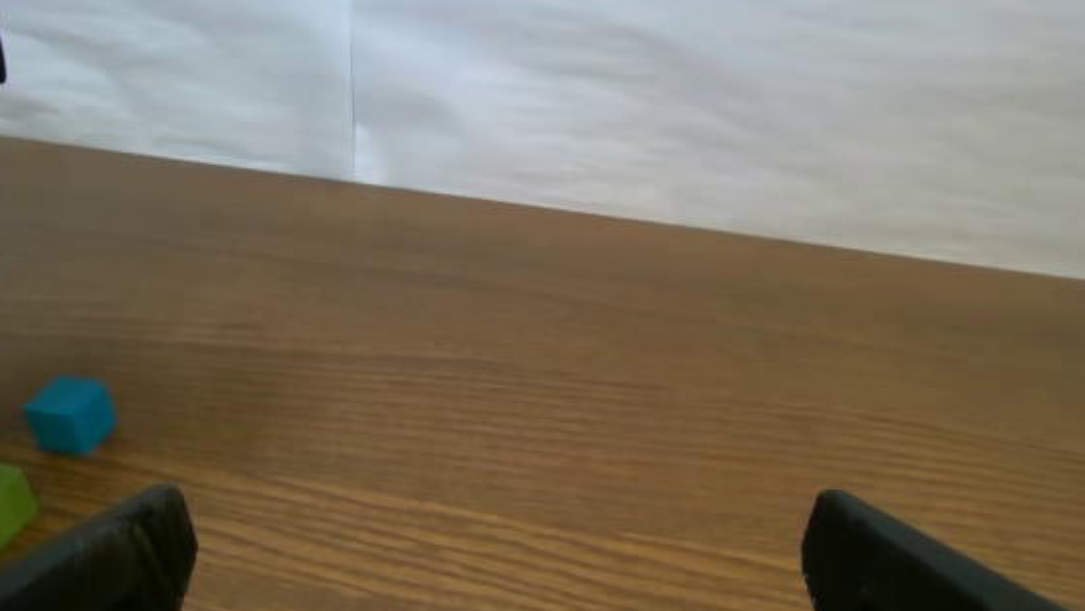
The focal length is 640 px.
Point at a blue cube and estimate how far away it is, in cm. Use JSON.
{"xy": [69, 412], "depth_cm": 31.2}
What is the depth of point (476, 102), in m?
0.587
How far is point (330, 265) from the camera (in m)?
0.505
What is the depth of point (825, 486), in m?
0.344
